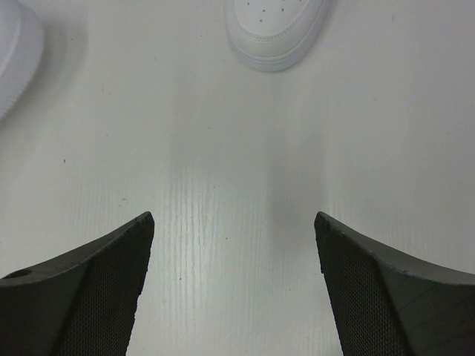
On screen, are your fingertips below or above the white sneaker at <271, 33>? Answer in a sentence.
In the photo, the fingertips are below the white sneaker at <271, 33>.
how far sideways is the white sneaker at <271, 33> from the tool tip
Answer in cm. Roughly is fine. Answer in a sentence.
The off-center distance of the white sneaker at <271, 33> from the gripper centerline is 3cm right.
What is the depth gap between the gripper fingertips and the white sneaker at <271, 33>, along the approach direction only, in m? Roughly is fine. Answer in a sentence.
Only counting the approach direction, the white sneaker at <271, 33> is forward of the fingertip plane by 0.16m.
